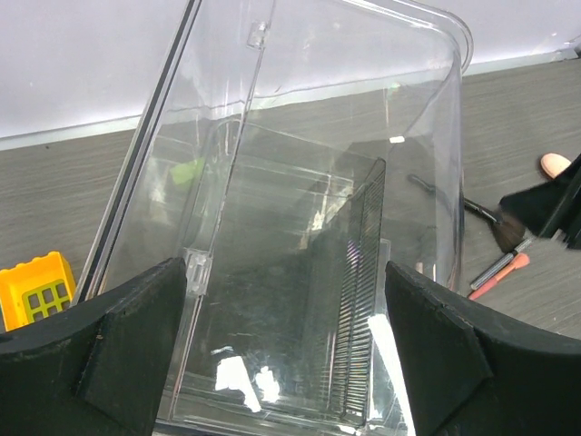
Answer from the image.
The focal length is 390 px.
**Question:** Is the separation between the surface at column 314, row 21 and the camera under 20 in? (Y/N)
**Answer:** Y

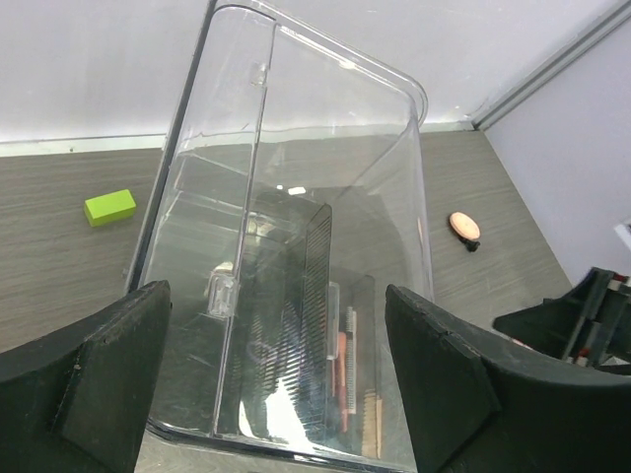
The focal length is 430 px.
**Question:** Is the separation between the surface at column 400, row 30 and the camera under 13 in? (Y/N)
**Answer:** N

